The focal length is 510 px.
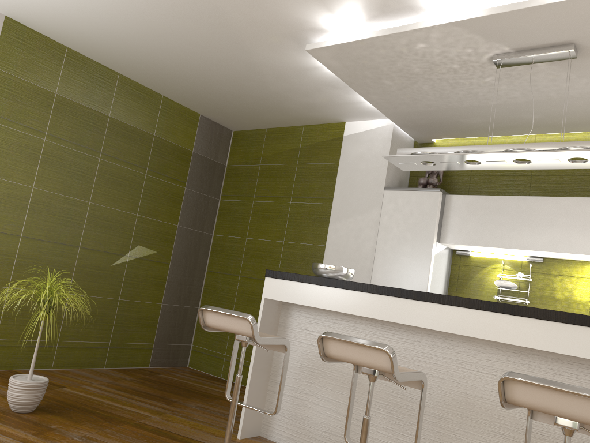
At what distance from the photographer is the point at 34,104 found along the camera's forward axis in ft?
13.9

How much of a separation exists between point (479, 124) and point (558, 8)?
1.74 meters

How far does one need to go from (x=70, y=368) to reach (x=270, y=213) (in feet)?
7.88

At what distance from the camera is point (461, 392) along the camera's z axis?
2.81 m

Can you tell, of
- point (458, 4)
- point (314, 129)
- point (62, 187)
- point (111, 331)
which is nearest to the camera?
point (458, 4)

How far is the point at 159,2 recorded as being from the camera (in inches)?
134

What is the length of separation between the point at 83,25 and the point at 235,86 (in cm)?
134

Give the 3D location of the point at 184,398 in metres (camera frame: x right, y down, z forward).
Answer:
(-0.92, 1.46, 4.23)

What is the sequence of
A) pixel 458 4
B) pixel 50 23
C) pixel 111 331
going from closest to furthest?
pixel 458 4
pixel 50 23
pixel 111 331

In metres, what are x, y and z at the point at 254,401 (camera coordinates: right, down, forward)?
(-0.28, 1.23, 3.48)

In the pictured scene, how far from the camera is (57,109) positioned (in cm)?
437

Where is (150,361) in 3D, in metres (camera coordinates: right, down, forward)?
(-1.49, 1.45, 5.28)

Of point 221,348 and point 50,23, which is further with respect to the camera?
point 221,348

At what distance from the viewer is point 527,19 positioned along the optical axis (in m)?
2.78

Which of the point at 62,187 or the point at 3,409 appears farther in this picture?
the point at 62,187

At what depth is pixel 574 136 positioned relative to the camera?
4246 millimetres

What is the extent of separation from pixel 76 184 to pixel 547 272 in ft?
13.4

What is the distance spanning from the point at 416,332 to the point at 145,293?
3.11 meters

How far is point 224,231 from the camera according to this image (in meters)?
5.79

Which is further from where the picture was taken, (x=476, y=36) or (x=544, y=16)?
(x=476, y=36)

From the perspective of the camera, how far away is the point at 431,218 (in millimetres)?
4348

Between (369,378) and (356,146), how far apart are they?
9.55 feet

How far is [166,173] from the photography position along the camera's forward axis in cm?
531
